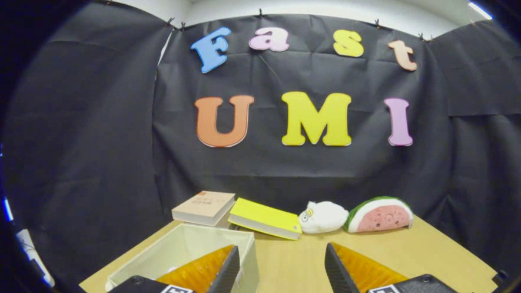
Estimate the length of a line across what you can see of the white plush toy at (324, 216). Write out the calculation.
True size ≈ 19.1 cm
Edge pixels: (298, 218), (348, 216)
Size in pixels = √((348 - 298)² + (218 - 216)²) = 50 px
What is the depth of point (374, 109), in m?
0.900
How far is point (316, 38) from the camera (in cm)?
83.8
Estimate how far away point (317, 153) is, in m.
0.937
